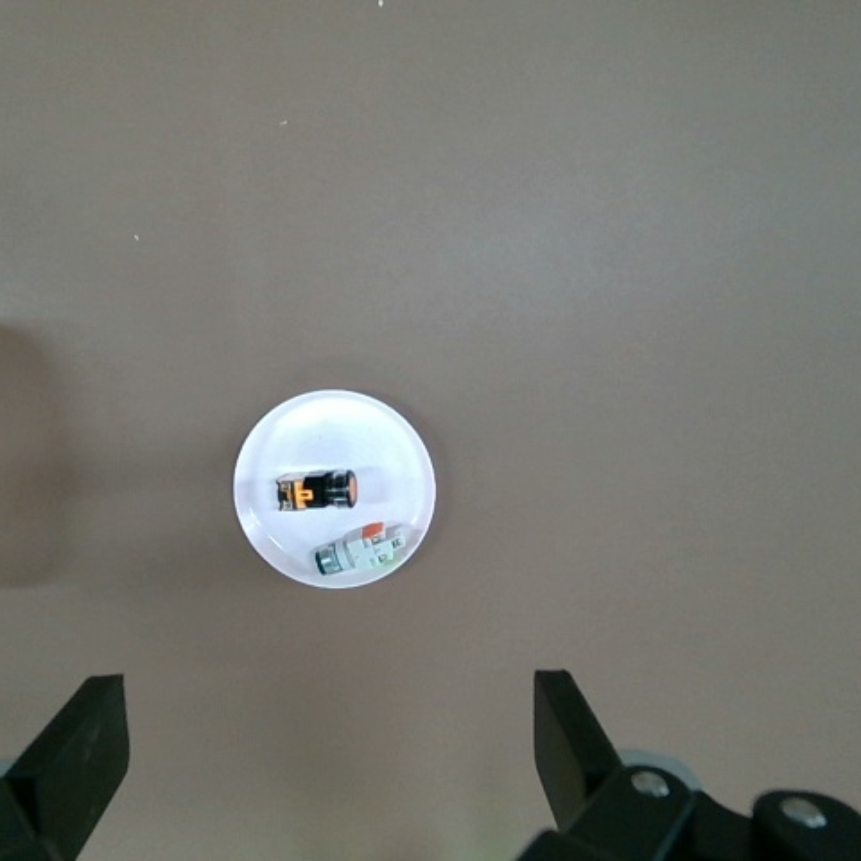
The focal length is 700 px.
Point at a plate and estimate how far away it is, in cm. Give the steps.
Pixel: (321, 431)
Edges: (234, 488), (434, 488)
Size in the image = 434 - 234 = 200 px
Physical size ~ 18.5 cm
Depth = focal length * physical size / size in the image = 700 * 18.5 / 200 = 64.8 cm
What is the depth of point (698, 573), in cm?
64.6
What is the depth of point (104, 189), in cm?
62.6
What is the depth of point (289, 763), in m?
0.694
